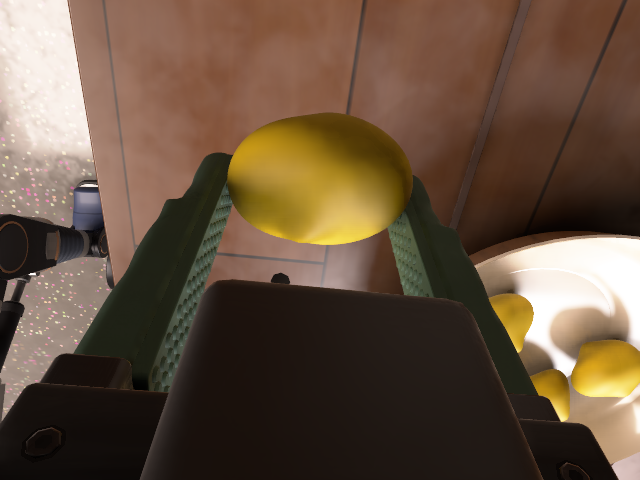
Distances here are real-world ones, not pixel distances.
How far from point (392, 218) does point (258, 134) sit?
4.7 centimetres

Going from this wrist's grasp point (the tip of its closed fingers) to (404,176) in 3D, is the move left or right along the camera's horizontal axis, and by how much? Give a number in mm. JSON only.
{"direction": "right", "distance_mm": 27}

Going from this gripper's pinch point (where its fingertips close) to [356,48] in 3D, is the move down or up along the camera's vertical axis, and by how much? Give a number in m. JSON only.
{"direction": "up", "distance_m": 0.088}

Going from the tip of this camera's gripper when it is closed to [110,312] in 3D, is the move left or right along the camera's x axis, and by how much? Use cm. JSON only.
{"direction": "left", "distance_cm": 3.8}

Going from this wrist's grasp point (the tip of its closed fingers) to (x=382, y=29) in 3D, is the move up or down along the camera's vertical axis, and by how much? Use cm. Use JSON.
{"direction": "up", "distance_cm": 9.6}

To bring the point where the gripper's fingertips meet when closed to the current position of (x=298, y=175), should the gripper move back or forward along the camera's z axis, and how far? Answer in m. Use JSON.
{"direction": "back", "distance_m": 0.045}

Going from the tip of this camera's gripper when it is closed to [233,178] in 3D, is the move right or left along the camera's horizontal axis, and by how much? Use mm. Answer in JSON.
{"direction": "left", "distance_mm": 23}

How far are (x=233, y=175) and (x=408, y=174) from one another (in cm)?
5.2

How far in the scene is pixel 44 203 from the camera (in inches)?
46.73

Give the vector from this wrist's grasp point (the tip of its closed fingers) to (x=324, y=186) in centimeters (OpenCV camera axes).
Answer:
(0.4, 0.6, -4.5)

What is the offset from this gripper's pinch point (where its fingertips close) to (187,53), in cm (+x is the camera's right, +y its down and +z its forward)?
(-7.3, -8.6, 8.9)

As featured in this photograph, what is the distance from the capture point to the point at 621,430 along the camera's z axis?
1.254ft

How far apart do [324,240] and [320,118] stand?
3.8 cm

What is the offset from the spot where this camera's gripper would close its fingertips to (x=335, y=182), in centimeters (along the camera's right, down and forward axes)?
(0.7, 0.5, -4.6)

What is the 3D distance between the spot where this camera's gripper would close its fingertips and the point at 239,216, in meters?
0.157

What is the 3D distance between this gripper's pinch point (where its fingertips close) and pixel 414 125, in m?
0.138

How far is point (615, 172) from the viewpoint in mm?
297

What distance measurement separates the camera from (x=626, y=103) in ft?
0.895

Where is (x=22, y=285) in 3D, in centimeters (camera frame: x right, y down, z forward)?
(-57.6, 8.8, 87.0)

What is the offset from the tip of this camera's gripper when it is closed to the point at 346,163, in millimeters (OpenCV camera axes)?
(10, 0, -47)
